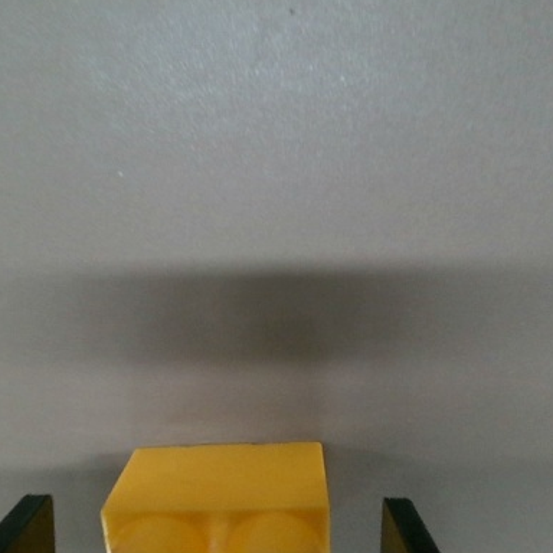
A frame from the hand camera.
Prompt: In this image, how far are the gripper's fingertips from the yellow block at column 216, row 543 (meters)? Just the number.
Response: 0.016

